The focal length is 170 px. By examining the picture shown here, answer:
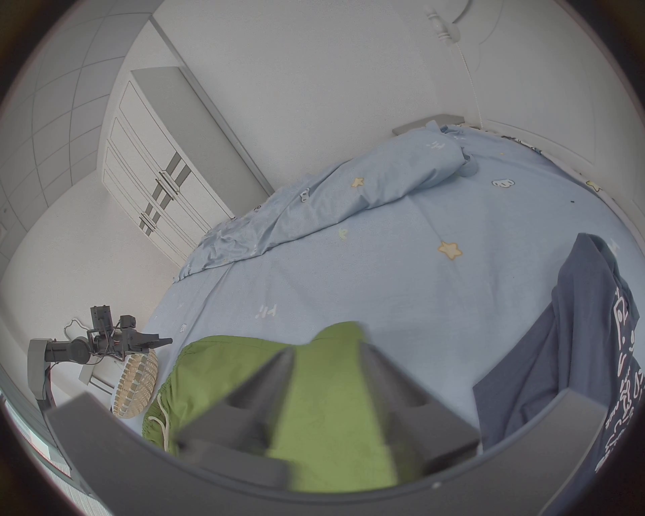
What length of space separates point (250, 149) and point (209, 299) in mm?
1371

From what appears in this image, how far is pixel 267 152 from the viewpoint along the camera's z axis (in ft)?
4.28

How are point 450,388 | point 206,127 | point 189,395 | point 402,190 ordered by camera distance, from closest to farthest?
point 450,388
point 189,395
point 402,190
point 206,127

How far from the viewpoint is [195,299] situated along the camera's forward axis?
1.857 feet

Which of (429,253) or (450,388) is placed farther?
(429,253)

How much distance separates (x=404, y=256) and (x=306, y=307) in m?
0.18

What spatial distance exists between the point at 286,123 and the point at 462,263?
1.47 meters

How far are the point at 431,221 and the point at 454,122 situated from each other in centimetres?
89.4

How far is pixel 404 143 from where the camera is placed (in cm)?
41.0

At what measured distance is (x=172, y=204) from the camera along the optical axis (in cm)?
118.4

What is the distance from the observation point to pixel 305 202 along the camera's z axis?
19.33 inches

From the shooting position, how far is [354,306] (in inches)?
9.42

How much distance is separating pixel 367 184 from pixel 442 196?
0.558 ft

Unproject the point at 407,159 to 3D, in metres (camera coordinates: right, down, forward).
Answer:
(0.208, -0.238, 0.358)

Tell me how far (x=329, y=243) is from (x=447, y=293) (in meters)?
0.26

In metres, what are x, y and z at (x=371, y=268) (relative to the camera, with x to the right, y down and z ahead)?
(0.080, 0.017, 0.272)

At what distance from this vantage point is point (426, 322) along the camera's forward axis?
6.85 inches

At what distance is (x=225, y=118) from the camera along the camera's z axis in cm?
110.6

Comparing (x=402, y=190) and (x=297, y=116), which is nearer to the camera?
(x=402, y=190)

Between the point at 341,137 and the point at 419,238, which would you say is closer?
the point at 419,238

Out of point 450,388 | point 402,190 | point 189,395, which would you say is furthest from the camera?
point 402,190

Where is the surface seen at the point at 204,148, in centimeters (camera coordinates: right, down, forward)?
(-87.6, -81.9, 100.5)

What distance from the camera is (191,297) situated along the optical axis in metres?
0.60
